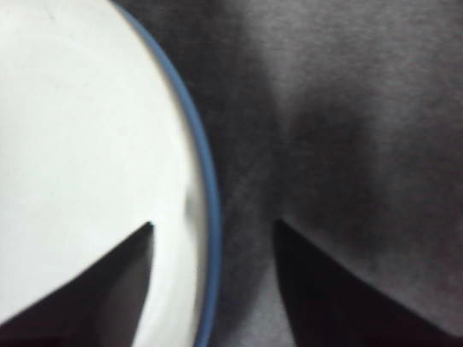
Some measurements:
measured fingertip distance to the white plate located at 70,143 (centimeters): 7.6
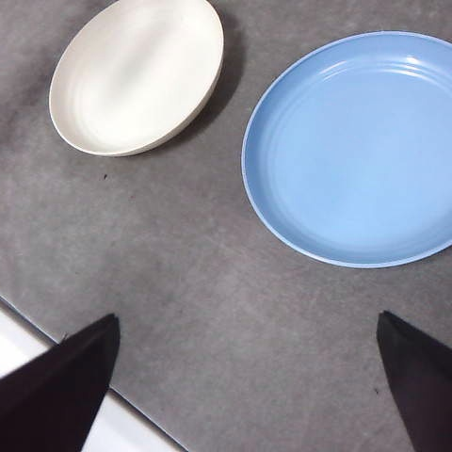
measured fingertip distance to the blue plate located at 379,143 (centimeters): 25.9
